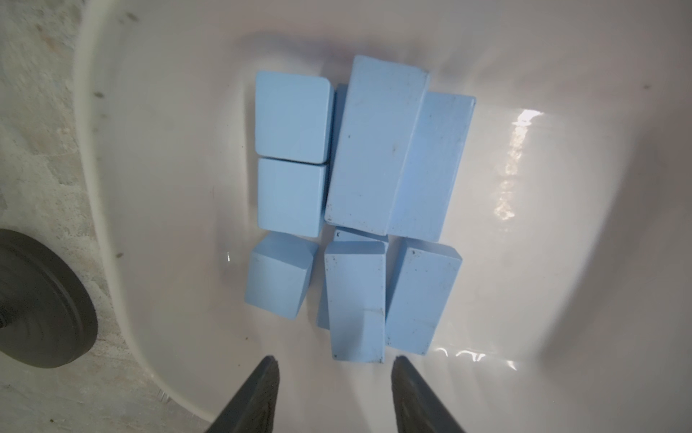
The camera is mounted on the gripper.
> If a bug swapped left and right in a detector, which object would it wrongly call the left one, the long blue brick at pixel 387,87 or the small blue block at pixel 282,257?
the long blue brick
> If things can only be pushed leftward in the camera's view, which of the long blue brick at pixel 387,87 or the small blue block at pixel 282,257 should be pushed to widen the gap between them?
the small blue block
> To crop the long blue brick at pixel 387,87 out of the photo while keeping the small blue block at pixel 282,257, which edge should you trim from: bottom or top?
top
